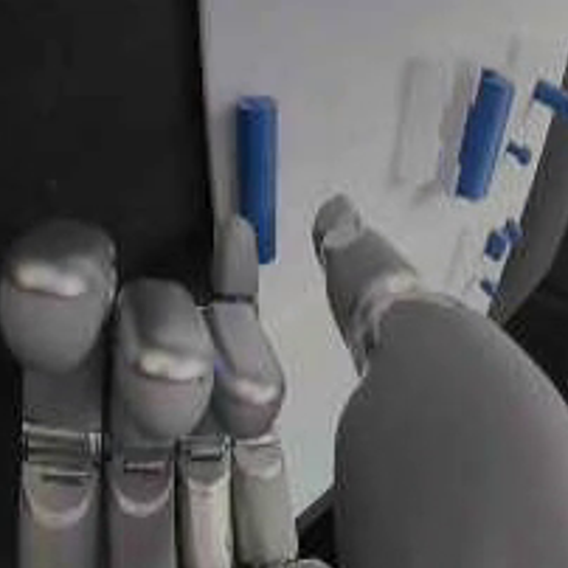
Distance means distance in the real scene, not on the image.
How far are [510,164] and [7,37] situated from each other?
0.354 m

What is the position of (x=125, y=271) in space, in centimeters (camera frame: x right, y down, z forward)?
(-6.0, -0.5, 13.8)

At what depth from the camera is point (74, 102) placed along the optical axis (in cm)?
10.5

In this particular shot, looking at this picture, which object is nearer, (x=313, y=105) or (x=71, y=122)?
(x=71, y=122)

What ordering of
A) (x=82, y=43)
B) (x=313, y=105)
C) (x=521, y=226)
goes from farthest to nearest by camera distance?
(x=521, y=226) → (x=313, y=105) → (x=82, y=43)

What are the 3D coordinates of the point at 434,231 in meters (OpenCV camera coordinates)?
(0.108, -0.032, 0.262)

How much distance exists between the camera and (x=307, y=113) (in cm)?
15.5

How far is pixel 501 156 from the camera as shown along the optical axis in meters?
0.277

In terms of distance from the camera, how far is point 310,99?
15.3 cm

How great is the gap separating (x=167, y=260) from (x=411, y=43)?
0.143m

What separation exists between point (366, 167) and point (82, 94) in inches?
5.32

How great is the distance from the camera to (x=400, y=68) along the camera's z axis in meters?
0.174

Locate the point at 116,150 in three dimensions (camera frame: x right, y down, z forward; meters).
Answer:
(-0.056, -0.037, 0.120)

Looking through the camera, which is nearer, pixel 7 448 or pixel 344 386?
pixel 7 448

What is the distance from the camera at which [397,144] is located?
0.646ft

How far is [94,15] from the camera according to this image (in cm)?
9.8

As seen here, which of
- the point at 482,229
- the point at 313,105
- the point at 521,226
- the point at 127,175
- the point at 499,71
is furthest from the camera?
the point at 521,226

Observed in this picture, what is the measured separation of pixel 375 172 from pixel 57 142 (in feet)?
0.491

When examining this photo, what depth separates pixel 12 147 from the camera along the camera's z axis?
9.7cm

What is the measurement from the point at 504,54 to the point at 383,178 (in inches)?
5.10

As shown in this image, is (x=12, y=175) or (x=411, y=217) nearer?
(x=12, y=175)

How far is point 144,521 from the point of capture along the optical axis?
0.083 metres

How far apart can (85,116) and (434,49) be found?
16.9 centimetres
